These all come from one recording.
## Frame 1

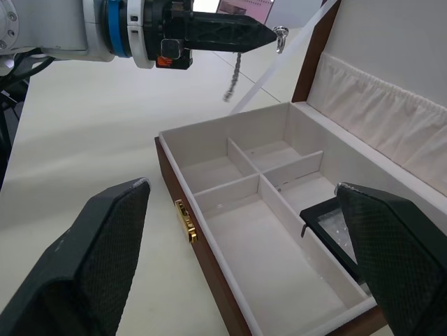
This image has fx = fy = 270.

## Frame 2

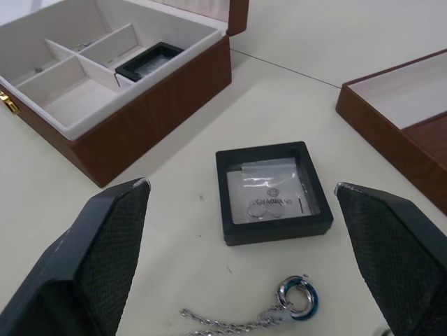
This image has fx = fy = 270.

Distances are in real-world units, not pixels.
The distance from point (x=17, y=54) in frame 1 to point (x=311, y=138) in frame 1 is 28.5 centimeters.
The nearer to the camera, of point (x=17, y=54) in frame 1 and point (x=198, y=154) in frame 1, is point (x=17, y=54) in frame 1.
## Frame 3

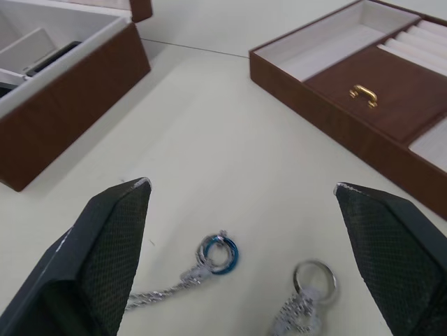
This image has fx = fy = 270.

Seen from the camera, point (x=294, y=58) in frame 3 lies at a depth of 27.1 centimeters.
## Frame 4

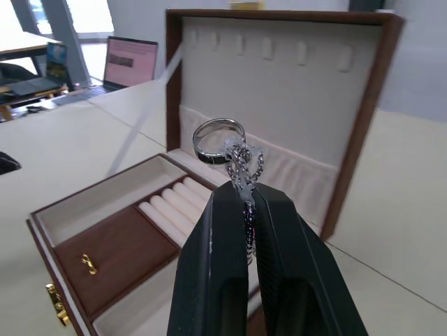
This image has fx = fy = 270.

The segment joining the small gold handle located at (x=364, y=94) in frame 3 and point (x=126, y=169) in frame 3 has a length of 18.0 centimeters.
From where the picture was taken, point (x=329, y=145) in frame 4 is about 22.1 centimeters away.
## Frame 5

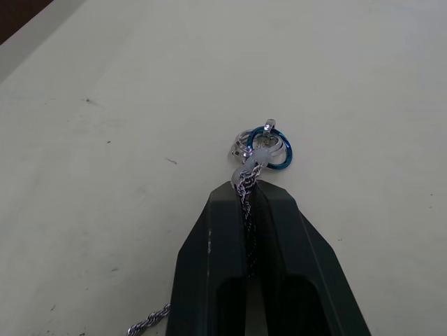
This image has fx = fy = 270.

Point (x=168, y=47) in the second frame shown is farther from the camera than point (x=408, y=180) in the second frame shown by 10.2 centimeters.
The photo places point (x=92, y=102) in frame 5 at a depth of 12.7 centimeters.
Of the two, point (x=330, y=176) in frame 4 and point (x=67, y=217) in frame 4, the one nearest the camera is point (x=330, y=176) in frame 4.
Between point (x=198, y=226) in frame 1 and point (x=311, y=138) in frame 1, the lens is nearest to point (x=198, y=226) in frame 1.
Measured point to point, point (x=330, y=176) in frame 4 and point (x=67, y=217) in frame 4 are 26.8 centimeters apart.
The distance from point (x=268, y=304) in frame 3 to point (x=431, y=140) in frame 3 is 16.3 centimeters.
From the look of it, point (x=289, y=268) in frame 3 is 14.5 centimeters from the camera.
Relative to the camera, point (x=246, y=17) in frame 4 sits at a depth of 23.5 centimeters.
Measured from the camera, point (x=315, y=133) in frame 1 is 29.7 centimeters away.
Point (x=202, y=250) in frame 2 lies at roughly 17.9 centimeters from the camera.
